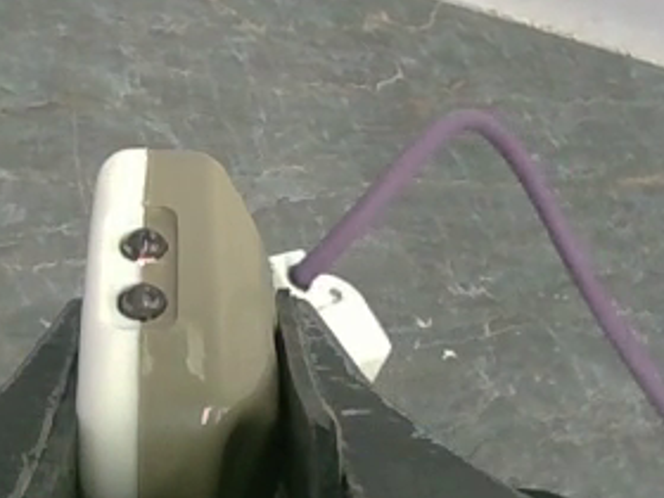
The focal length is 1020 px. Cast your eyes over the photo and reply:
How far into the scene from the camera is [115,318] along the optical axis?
0.341 ft

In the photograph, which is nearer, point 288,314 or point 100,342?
point 100,342

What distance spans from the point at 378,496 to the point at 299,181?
0.588 m

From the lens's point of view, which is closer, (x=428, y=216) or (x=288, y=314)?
(x=288, y=314)

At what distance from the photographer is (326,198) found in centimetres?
67.1

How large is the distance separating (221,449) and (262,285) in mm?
20

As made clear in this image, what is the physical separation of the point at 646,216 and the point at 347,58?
269mm

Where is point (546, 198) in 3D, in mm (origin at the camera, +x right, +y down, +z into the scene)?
(152, -38, 763)

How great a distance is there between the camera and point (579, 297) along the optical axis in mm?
737

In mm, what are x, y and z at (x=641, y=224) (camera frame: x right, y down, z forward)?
(235, -21, 824)

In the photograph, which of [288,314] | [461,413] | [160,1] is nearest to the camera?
[288,314]

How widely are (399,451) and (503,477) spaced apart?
53.7 centimetres

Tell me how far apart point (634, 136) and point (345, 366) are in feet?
2.693

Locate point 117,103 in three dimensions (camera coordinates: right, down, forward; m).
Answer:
(-0.136, -0.092, 0.630)

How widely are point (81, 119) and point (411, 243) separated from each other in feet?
0.755

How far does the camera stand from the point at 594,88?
0.908 m

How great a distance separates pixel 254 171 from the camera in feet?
2.143

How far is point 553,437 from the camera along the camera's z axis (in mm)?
649

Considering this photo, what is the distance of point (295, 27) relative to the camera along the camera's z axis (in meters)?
0.759

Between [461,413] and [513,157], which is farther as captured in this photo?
[513,157]

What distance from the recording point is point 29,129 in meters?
0.584

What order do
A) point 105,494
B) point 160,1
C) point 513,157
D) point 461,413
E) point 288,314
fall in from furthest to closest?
point 513,157
point 160,1
point 461,413
point 288,314
point 105,494

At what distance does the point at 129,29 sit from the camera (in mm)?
673
